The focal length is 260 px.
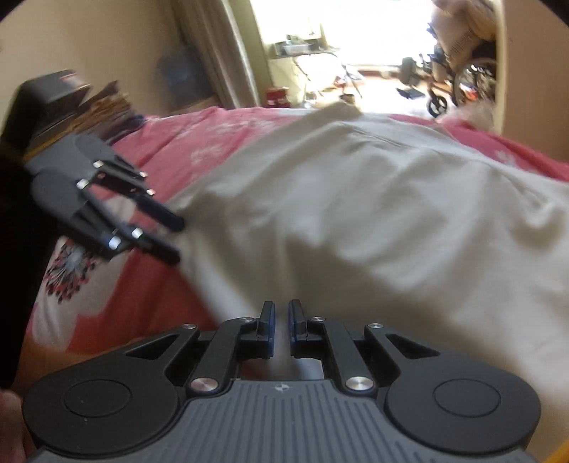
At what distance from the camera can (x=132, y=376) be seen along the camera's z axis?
0.176 ft

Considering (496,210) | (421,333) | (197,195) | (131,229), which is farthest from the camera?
(197,195)

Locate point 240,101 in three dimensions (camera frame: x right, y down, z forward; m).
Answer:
(-0.274, -0.939, 1.565)

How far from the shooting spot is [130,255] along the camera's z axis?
0.262 m

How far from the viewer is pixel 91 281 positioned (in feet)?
0.856

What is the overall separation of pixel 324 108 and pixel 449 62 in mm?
1395

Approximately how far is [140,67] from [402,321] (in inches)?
73.07

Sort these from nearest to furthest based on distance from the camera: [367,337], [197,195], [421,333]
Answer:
[367,337], [421,333], [197,195]

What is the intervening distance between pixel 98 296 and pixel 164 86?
1.712 metres

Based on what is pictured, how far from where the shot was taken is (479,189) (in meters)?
0.164

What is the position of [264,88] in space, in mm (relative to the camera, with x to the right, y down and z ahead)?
(-134, -1174, 1769)

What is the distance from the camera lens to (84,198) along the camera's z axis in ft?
0.547

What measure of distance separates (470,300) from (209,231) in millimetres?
206

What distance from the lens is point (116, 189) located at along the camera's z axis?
0.223 meters

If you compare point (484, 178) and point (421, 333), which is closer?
point (421, 333)

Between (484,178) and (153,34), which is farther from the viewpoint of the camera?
(153,34)

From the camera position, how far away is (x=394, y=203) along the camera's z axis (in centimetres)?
18.6

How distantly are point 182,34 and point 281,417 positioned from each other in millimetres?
1980

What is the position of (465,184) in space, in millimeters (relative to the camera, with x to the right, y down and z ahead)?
(147, -48, 172)

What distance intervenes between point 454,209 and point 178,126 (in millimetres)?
570

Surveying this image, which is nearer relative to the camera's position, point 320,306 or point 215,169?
point 320,306

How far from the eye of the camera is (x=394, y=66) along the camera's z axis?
2261 millimetres

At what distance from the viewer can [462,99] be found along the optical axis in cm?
124.3
